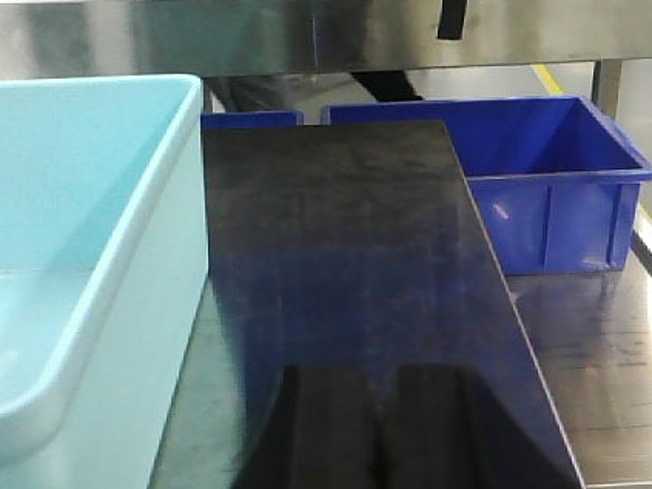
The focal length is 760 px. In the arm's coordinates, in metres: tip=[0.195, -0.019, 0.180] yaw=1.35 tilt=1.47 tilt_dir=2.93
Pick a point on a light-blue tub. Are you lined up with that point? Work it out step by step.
Light-blue tub: at (45, 244)
Where the gripper would land if it went straight down: (375, 402)
Gap right in the picture ~ -0.172 m
Gap up in the picture ~ 0.252 m
Picture right, in the arm's axes = (cos(yaw), sin(yaw)) = (cos(1.35), sin(1.35)) = (0.219, 0.976)
Picture up, in the arm's axes = (-sin(yaw), cos(yaw)) = (-0.976, 0.219)
Move = gap right * picture right + gap up * picture up = -0.172 * (0.219, 0.976) + 0.252 * (-0.976, 0.219) = (-0.284, -0.113) m
Target = tip + move = (0.195, -0.019) + (-0.284, -0.113) = (-0.089, -0.132) m
Length of the move = sqrt((-0.284)**2 + (-0.113)**2) = 0.306 m
Lined up (within 0.02 m)? 0.306 >= 0.02, so no
